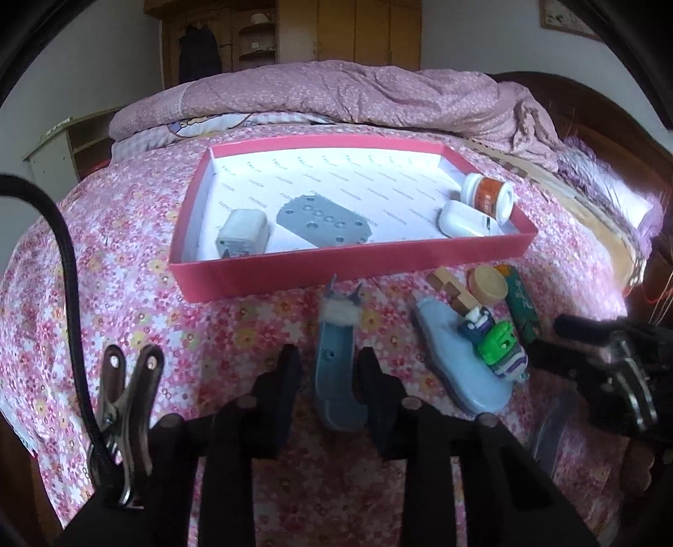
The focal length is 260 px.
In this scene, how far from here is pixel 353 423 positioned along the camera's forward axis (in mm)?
97

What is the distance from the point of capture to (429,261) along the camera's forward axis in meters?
0.16

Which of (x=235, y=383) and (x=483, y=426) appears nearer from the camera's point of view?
(x=483, y=426)

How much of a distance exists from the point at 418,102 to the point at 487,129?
294 millimetres

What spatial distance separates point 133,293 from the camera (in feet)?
0.46

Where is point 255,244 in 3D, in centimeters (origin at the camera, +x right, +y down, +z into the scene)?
(-3.9, -2.5, 14.1)

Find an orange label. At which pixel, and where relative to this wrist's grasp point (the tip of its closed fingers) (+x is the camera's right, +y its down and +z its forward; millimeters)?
[488,196], offset (144, -115, 53)

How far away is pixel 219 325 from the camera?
0.437ft

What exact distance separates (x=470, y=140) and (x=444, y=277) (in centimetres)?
87.1

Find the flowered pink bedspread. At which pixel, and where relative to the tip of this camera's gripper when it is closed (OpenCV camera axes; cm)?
(126, 295), offset (-13.6, -3.0, 0.8)

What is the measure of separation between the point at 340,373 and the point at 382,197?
0.17 metres

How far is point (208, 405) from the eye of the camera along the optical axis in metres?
0.11

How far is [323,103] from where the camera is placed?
24.04 inches

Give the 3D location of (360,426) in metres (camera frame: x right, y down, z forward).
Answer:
(0.015, 0.058, 0.097)

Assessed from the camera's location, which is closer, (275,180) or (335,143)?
(275,180)

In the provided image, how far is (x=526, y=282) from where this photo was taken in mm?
171

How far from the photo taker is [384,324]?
5.53 inches

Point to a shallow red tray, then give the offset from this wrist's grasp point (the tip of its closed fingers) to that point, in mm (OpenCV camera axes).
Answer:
(345, 269), offset (12, -45, 16)

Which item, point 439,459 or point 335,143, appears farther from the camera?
point 335,143

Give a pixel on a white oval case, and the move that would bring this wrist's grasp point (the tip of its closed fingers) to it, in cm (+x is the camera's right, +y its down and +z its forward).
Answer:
(467, 219), offset (11.3, -8.9, 4.7)

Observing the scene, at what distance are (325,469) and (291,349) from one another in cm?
5.8

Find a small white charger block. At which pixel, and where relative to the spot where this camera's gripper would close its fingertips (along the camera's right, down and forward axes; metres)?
(243, 234), offset (-0.046, -0.065, 0.009)
